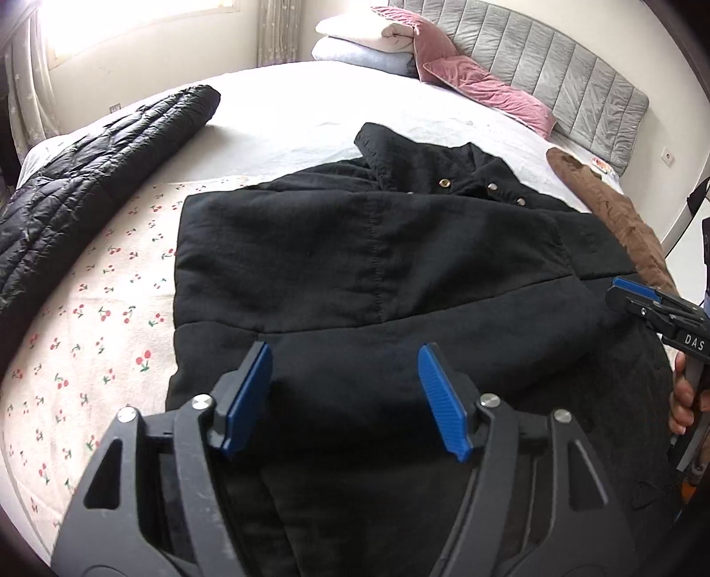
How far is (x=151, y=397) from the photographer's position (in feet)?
0.43

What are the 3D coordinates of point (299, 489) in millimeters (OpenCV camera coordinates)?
(-20, 95, 97)

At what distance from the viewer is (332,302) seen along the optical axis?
6.47 inches

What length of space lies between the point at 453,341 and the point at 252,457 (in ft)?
0.41

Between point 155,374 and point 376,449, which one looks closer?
point 376,449

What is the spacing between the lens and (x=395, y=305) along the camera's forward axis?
167 millimetres

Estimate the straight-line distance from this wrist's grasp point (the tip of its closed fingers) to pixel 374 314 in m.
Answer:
0.04

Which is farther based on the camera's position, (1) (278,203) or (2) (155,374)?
(1) (278,203)

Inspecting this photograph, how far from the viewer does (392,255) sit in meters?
0.19

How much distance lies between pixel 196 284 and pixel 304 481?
12.9cm

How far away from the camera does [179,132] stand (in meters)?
0.31

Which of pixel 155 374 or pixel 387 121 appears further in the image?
pixel 387 121

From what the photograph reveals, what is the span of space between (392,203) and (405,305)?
0.09 meters

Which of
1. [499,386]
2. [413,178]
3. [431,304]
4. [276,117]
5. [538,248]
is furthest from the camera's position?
[276,117]

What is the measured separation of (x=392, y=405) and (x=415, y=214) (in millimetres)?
148

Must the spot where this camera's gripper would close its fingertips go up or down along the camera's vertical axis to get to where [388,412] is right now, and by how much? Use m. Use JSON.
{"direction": "down", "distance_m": 0.027}

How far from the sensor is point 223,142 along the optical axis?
14.41 inches

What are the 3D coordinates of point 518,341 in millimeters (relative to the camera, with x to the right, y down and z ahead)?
(108, 38, 142)

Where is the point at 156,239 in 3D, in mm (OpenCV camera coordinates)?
(-183, -40, 220)

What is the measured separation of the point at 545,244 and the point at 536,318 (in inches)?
4.37

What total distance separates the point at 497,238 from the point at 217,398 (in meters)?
0.23

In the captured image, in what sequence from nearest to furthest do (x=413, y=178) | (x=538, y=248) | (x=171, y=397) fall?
1. (x=171, y=397)
2. (x=538, y=248)
3. (x=413, y=178)

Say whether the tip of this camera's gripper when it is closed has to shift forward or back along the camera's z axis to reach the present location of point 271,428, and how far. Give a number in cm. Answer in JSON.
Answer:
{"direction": "back", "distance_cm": 2.3}

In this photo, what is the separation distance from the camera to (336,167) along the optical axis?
26.7cm

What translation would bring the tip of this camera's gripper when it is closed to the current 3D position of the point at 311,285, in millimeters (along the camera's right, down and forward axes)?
(-20, -32, 38)

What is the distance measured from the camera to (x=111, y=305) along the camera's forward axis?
0.17m

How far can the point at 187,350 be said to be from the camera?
0.12 meters
